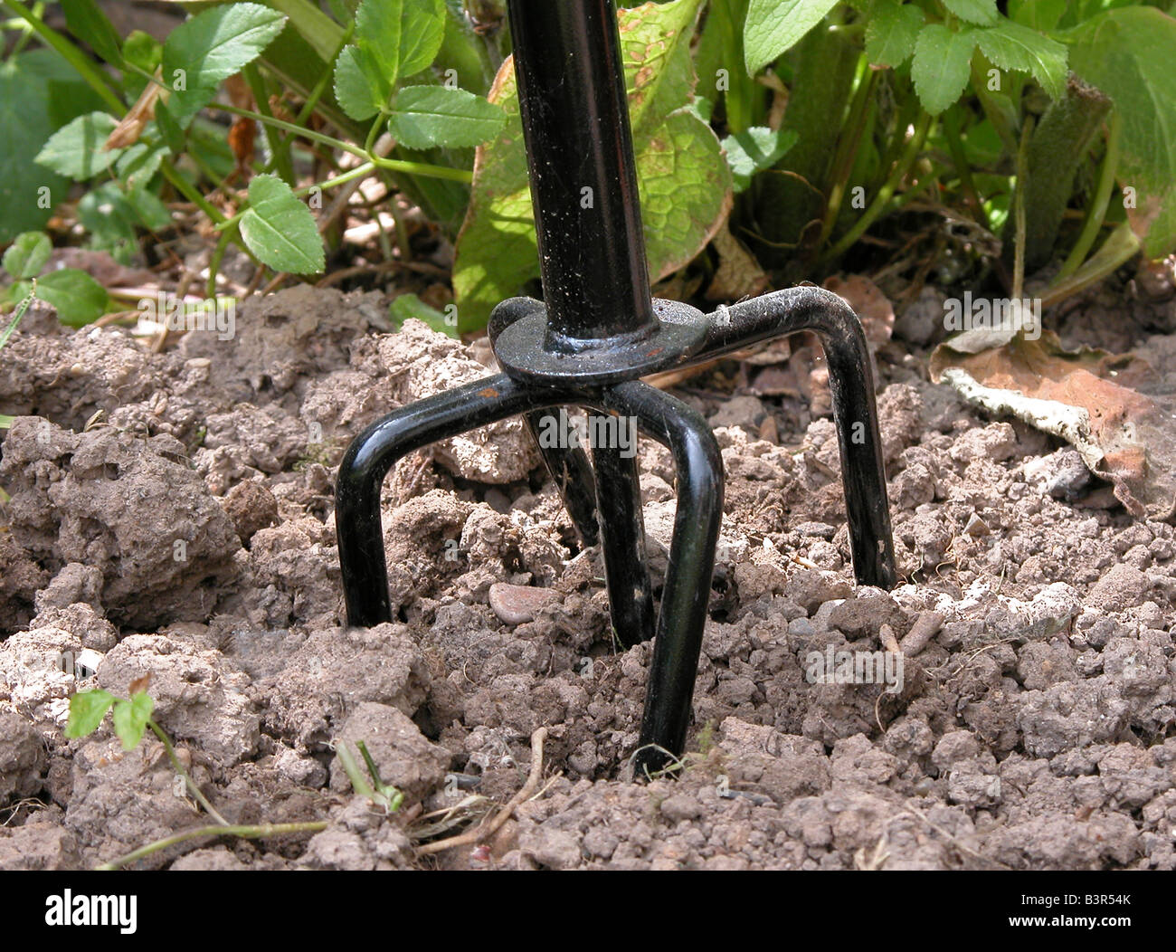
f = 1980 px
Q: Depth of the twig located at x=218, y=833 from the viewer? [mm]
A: Approximately 433 millimeters.
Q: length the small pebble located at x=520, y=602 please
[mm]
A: Approximately 19 millimeters.
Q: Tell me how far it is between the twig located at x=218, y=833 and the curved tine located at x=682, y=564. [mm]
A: Approximately 118 millimeters.
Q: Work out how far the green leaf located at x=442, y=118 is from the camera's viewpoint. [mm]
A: Approximately 557 millimeters.
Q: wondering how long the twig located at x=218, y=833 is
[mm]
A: Approximately 51 millimeters.
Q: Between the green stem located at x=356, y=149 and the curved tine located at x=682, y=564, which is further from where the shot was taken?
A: The green stem.
